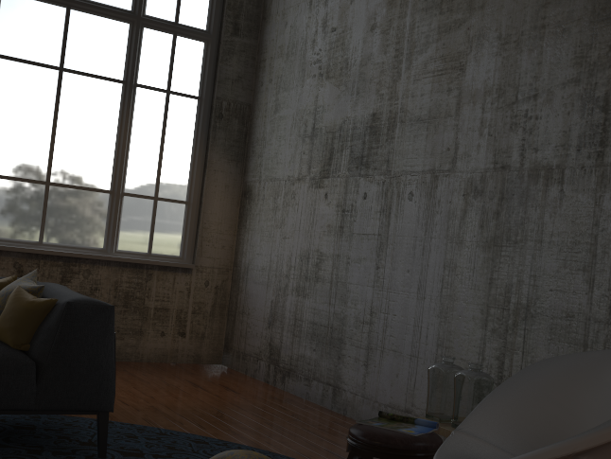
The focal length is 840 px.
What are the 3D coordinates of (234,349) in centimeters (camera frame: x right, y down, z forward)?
(-70, 118, 826)

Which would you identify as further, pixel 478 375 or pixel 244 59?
pixel 244 59

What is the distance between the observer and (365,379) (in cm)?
621

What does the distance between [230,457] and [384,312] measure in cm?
235

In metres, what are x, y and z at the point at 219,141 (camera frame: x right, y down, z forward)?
(-0.84, -0.87, 8.40)

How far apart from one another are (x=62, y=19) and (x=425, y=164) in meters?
3.81

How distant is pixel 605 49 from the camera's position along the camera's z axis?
4544 millimetres

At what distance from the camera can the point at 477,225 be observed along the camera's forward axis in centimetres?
531

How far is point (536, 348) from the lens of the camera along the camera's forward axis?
473 centimetres

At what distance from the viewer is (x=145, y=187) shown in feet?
26.6

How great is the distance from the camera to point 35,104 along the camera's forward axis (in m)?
7.62

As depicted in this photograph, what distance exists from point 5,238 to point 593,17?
529 cm

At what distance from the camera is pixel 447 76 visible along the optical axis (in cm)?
576

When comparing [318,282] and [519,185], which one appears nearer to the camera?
[519,185]

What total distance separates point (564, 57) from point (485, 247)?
124 centimetres

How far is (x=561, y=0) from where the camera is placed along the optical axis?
4888mm

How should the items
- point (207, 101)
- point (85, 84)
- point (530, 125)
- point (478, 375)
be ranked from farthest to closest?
point (207, 101) → point (85, 84) → point (530, 125) → point (478, 375)

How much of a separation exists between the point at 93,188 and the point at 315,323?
99.2 inches

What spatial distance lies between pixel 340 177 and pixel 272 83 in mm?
1741

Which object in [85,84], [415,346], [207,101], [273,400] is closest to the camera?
[415,346]

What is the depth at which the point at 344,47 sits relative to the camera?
7045mm

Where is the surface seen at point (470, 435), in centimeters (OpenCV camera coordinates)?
(57, 71, 286)

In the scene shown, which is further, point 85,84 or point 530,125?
point 85,84
